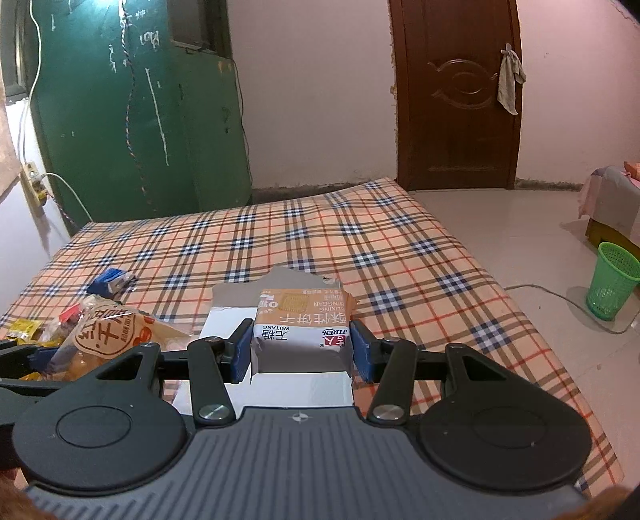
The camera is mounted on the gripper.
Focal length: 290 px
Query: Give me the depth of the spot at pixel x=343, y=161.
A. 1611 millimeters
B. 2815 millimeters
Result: A. 1611 millimeters
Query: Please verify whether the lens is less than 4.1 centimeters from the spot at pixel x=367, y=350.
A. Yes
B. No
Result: B. No
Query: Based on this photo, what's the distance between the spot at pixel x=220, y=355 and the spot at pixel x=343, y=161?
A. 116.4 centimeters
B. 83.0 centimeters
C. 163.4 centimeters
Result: C. 163.4 centimeters
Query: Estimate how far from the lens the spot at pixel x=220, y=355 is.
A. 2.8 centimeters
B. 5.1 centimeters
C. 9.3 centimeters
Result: C. 9.3 centimeters
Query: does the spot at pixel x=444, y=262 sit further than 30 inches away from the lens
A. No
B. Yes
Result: A. No
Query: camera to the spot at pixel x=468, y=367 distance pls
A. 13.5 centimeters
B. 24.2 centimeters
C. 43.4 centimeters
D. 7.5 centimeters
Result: D. 7.5 centimeters
